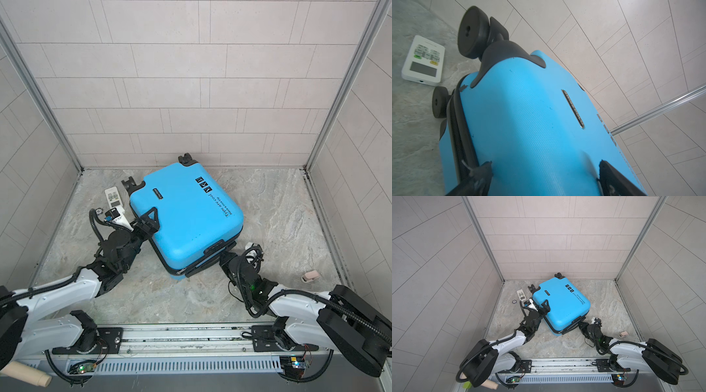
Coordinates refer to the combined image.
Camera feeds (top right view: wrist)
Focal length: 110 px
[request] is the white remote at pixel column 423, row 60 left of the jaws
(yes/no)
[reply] Yes.
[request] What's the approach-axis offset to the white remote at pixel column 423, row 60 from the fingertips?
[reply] 20.6 cm.
